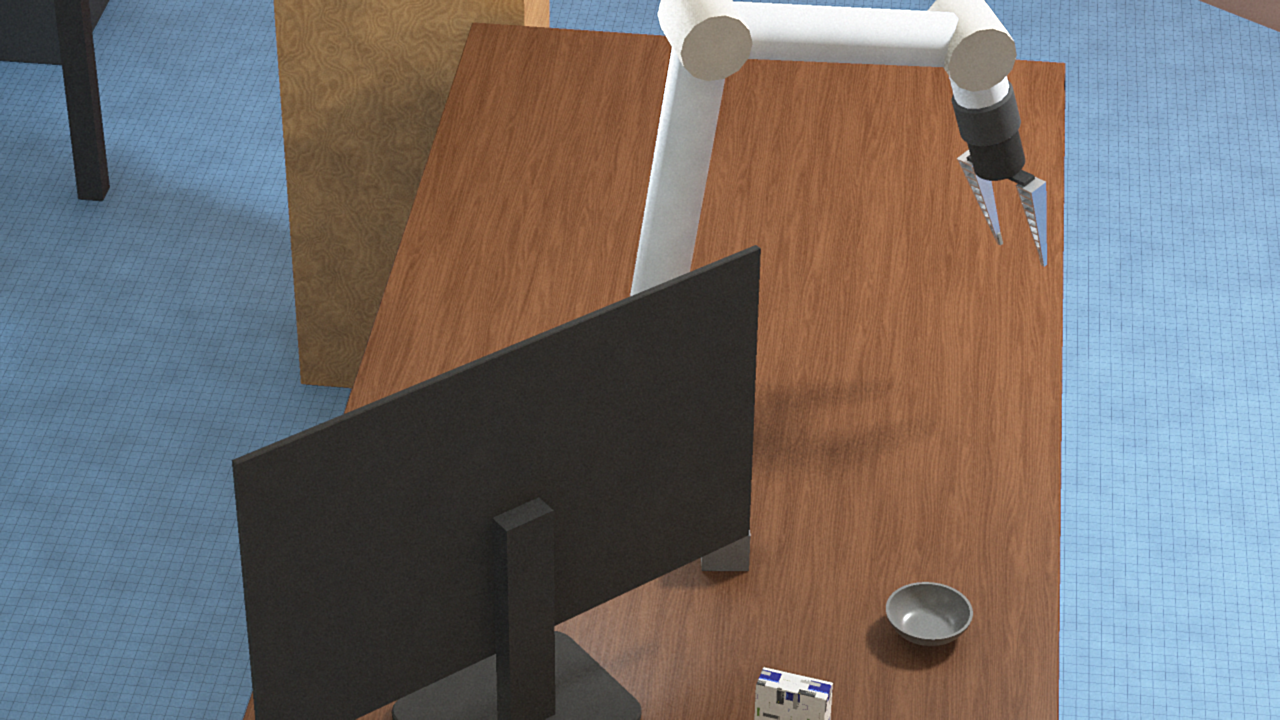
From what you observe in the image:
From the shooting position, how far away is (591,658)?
3.16 metres

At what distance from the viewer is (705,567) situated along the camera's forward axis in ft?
10.79

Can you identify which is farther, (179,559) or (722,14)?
(179,559)

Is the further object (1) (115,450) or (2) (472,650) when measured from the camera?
(1) (115,450)

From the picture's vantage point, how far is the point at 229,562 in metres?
4.38

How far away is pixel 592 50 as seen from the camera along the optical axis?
13.766 ft

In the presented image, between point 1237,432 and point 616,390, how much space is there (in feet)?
6.40

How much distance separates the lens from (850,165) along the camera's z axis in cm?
396.2

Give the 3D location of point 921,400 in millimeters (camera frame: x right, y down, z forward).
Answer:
(332, 48, 3549)

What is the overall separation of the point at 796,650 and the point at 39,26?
2.75m

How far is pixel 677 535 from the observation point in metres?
3.11

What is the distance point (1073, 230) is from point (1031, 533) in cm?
181.7

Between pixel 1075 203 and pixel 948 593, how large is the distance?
6.697 feet

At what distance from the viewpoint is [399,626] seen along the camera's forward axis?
115.06 inches

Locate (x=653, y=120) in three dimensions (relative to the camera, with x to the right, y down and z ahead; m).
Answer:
(0.018, -0.322, 4.048)

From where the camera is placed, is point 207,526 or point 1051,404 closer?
point 1051,404

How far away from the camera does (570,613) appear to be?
3.07 metres

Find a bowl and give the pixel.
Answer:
(929, 613)
